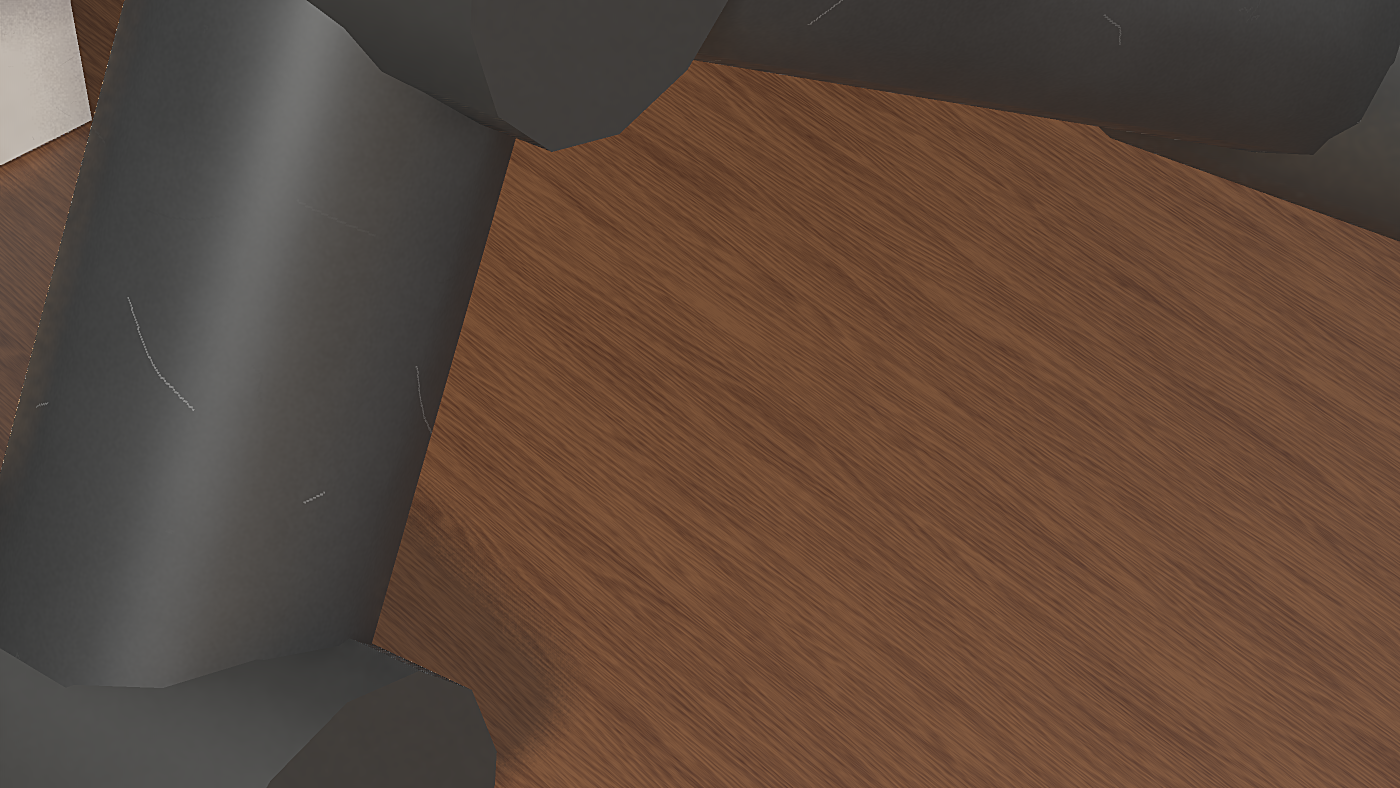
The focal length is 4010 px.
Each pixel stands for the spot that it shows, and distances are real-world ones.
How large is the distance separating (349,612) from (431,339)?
0.136ft

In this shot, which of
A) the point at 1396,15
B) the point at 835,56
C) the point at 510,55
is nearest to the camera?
the point at 510,55

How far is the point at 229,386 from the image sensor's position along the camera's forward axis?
0.55 metres

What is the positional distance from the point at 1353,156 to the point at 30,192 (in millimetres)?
1849

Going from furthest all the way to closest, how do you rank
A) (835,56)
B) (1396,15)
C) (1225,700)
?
(1225,700) > (1396,15) > (835,56)

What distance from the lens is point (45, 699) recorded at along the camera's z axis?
56.3 cm

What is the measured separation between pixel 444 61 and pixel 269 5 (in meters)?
0.03

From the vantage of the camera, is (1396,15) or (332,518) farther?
(1396,15)

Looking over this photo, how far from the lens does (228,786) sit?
0.55m

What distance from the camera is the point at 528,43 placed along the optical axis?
53.7 cm

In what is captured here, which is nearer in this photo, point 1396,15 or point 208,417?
point 208,417

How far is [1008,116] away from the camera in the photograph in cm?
248.9

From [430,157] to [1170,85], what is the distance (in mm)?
159

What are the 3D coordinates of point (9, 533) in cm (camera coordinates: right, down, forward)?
(-9.8, 2.0, 57.0)

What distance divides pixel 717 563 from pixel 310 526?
1.64 m

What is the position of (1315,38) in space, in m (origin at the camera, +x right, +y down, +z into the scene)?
(0.104, -0.060, 0.675)

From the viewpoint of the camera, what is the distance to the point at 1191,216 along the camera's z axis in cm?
240.8

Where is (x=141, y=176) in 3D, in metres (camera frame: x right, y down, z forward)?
(-0.077, -0.030, 0.553)

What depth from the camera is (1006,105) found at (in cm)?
65.6

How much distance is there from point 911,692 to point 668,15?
1.57 m

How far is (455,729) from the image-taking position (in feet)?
1.93

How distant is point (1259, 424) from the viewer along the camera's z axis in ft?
7.44
